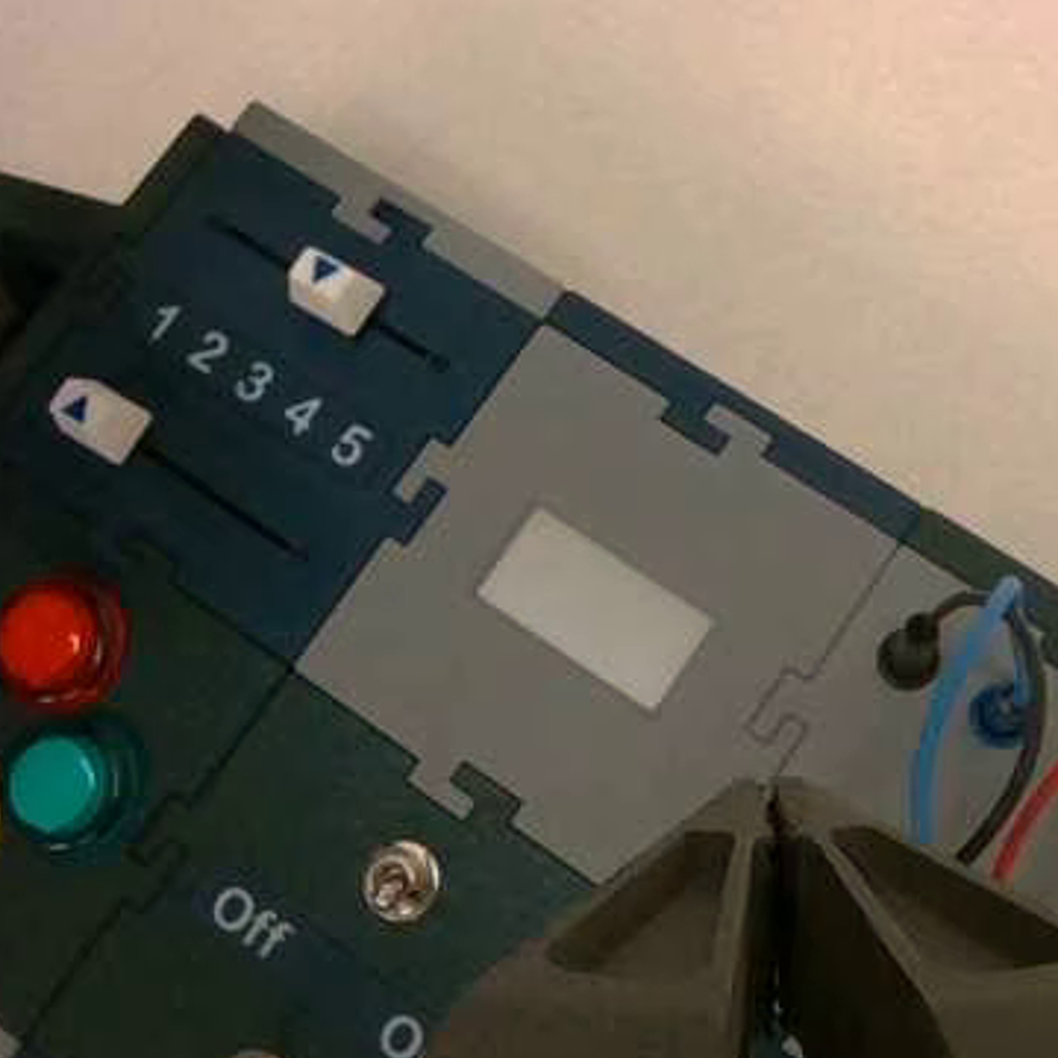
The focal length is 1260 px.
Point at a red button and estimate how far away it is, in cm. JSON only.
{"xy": [63, 624], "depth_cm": 28.0}
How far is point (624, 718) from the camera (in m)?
0.275
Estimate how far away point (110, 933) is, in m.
0.273
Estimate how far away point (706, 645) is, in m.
0.278
